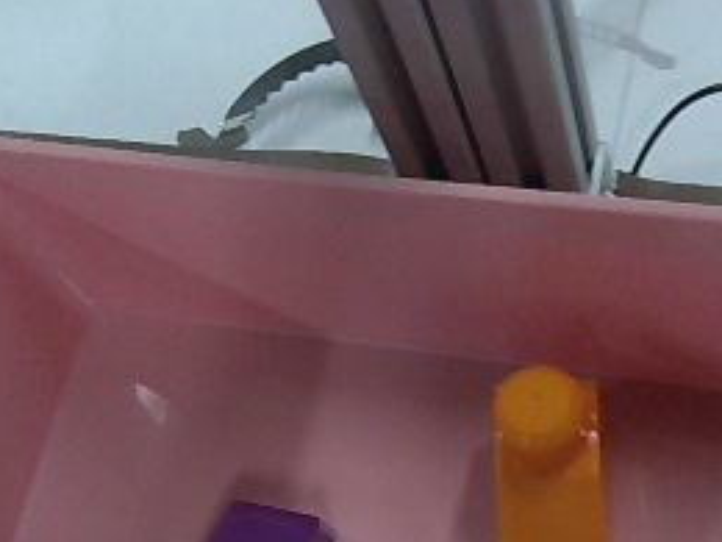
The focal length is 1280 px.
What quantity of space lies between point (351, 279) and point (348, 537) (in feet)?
0.279

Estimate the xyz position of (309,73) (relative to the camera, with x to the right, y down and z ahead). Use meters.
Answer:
(-0.024, -0.095, 0.641)

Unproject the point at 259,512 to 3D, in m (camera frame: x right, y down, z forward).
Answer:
(-0.032, 0.076, 0.401)

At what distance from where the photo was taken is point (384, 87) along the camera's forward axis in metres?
0.384

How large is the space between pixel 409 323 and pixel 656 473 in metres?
0.095

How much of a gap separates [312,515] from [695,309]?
134mm

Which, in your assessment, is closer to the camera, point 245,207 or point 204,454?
point 245,207

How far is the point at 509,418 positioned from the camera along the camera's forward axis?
1.192ft

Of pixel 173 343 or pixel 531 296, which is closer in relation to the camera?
pixel 531 296

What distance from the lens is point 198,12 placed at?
0.691m

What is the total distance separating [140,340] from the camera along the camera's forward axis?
47.2cm

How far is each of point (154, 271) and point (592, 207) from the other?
16.9cm

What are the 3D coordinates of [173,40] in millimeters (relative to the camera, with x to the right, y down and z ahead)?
(-95, -117, 686)

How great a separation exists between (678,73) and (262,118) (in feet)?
0.655

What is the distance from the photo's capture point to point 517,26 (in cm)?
33.9

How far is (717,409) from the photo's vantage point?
1.325 feet

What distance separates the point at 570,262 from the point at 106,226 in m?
0.153

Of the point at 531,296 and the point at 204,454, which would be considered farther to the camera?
the point at 204,454

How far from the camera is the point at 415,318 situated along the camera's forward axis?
1.386 ft

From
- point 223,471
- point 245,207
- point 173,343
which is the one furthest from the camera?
point 173,343

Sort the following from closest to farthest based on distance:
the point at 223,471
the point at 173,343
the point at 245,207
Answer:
the point at 245,207, the point at 223,471, the point at 173,343

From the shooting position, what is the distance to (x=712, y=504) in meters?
0.390

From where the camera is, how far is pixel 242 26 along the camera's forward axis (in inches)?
26.70
